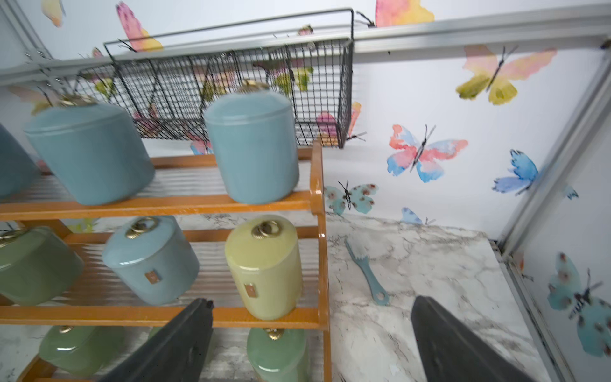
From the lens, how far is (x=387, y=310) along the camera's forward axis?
40.0 centimetres

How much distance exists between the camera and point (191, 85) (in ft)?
1.636

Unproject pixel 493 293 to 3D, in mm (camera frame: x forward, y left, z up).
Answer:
(406, -354, -184)

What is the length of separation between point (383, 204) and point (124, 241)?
0.512 metres

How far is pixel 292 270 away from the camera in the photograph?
0.228 m

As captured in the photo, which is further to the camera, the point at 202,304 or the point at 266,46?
the point at 266,46

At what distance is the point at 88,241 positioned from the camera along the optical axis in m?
0.372

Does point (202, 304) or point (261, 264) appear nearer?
point (202, 304)

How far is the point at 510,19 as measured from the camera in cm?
30.0

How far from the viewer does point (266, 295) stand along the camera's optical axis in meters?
0.222

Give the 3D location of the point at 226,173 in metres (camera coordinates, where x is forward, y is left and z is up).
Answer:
(0.182, 0.068, 0.012)

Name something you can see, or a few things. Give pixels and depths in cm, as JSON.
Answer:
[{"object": "small blue brush", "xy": [363, 264], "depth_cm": 47.5}]

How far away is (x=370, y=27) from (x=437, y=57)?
123mm

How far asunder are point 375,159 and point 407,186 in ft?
0.325

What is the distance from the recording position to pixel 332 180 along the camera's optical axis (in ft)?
1.827

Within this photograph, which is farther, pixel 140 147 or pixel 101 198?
pixel 140 147

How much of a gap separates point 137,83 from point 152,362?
0.675 meters

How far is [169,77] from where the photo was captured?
497 millimetres
